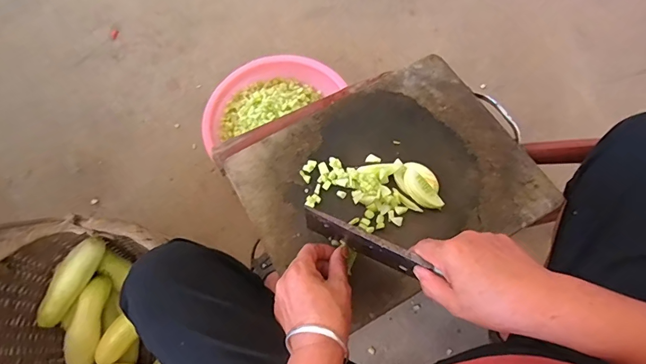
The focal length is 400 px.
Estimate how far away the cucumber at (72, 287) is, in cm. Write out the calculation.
Edges: (99, 238), (37, 325)
Real size ≈ 18.7 cm
Size in pixels = √((99 - 37)² + (325 - 238)²) = 107 px
Depth = focal length × real size / size in pixels = 400 × 18.7 / 107 = 69.9 cm
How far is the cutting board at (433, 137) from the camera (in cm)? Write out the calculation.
Edges: (267, 253), (495, 116)
Real size ≈ 34.7 cm
Size in pixels = √((495 - 267)² + (253 - 116)²) = 266 px
Depth = focal length × real size / size in pixels = 400 × 34.7 / 266 = 52.2 cm
